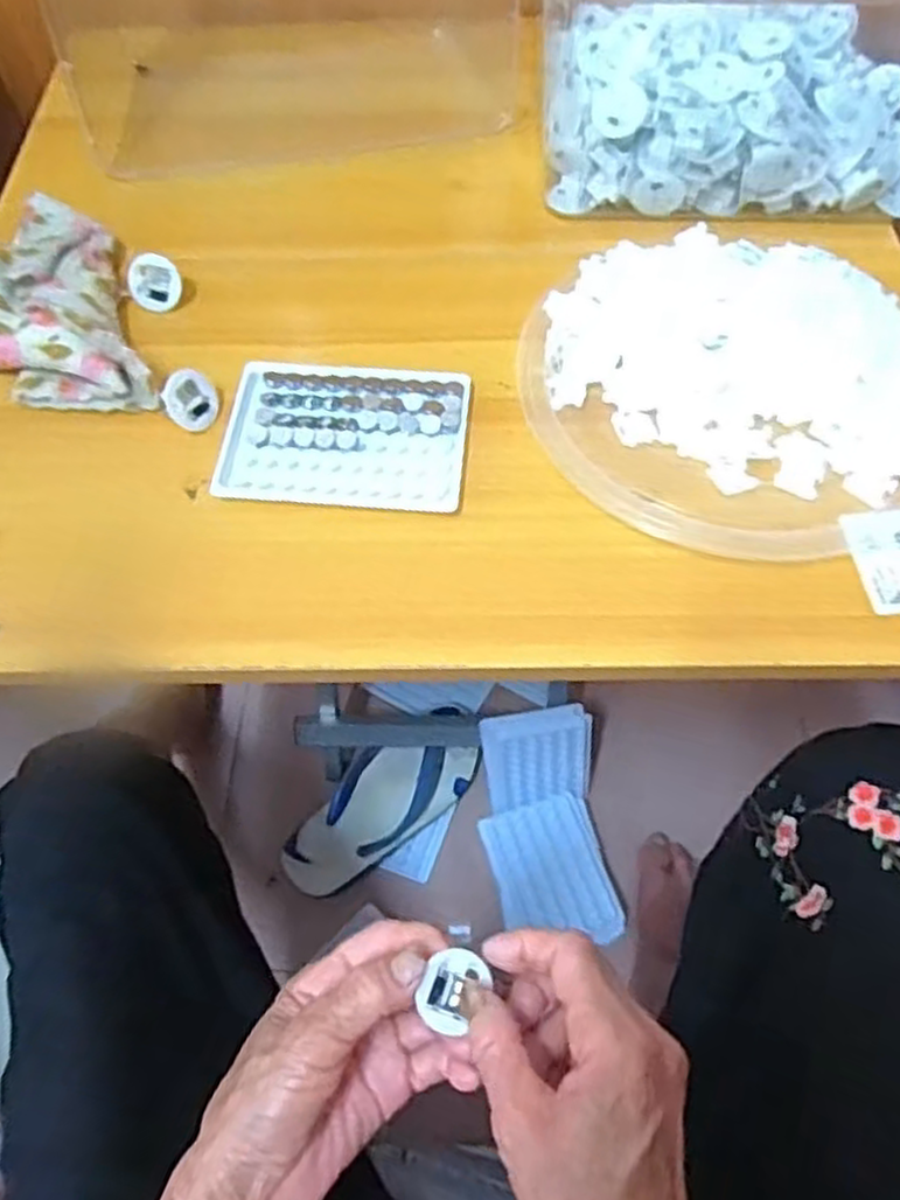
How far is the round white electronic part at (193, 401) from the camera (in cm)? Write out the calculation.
Endpoints: (190, 369), (190, 433)
True span ≈ 3.6 cm
Span in the image = 433 - 369 = 64 px
Focal length ≈ 860 px
Depth = focal length · true span / span in the image = 860 · 3.6 / 64 = 48.4 cm
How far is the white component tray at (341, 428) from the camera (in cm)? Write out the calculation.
Endpoints: (225, 430), (465, 446)
True span ≈ 13.5 cm
Span in the image = √((465 - 225)² + (446 - 430)²) = 241 px
Depth = focal length · true span / span in the image = 860 · 13.5 / 241 = 48.2 cm
